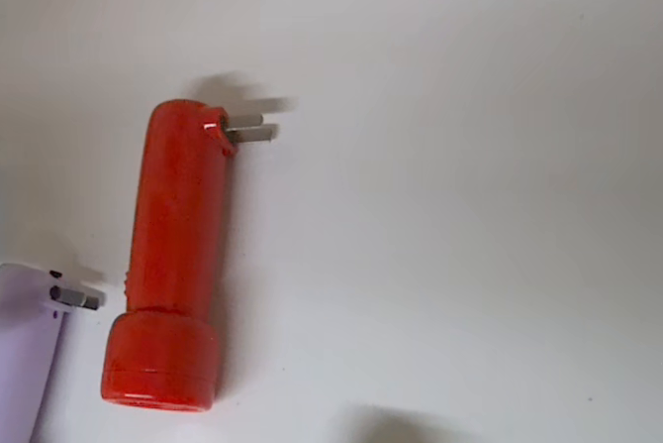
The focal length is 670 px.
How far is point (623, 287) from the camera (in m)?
0.209
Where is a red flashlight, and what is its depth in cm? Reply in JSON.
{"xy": [165, 348], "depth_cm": 25.7}
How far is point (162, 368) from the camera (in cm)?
25.5
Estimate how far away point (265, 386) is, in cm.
26.9
